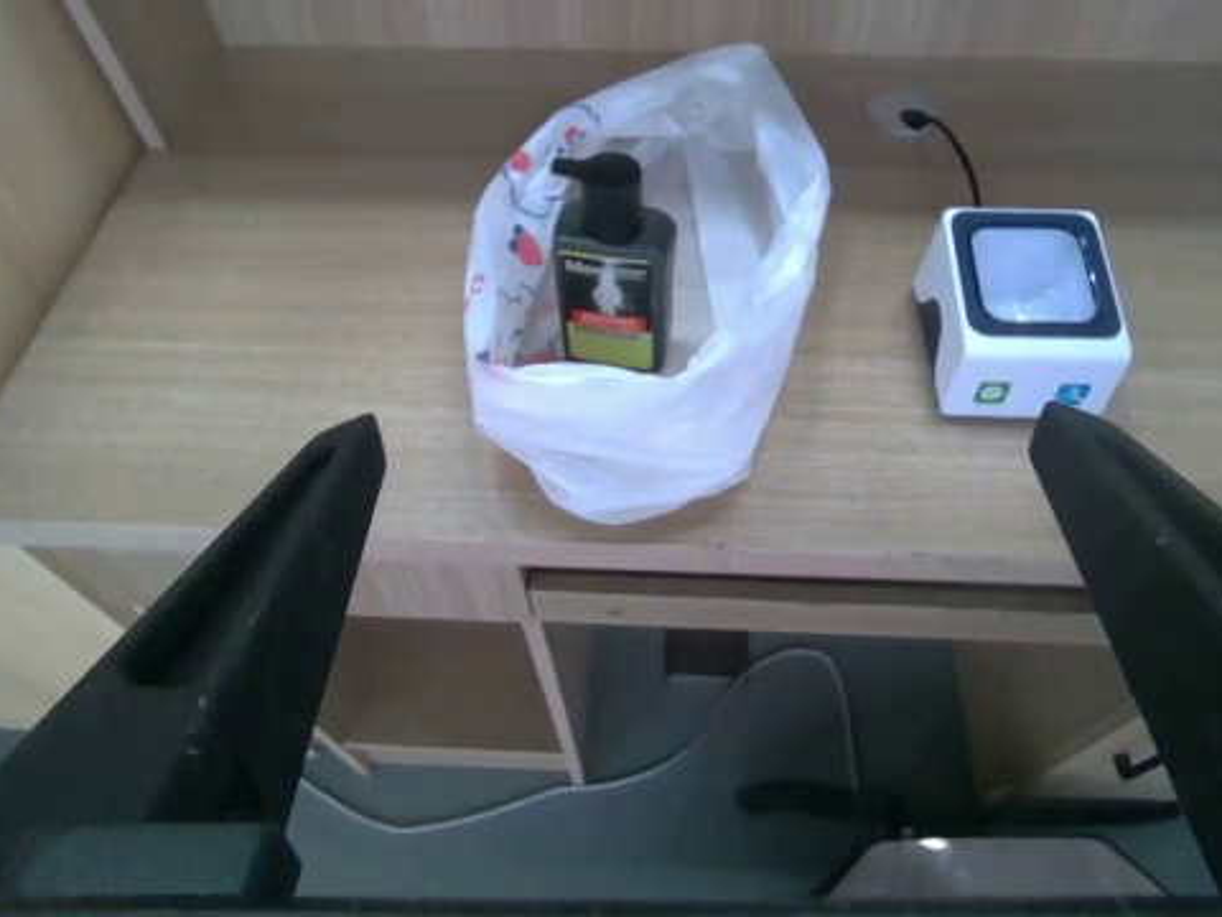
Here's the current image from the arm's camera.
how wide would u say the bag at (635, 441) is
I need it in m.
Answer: 0.19 meters
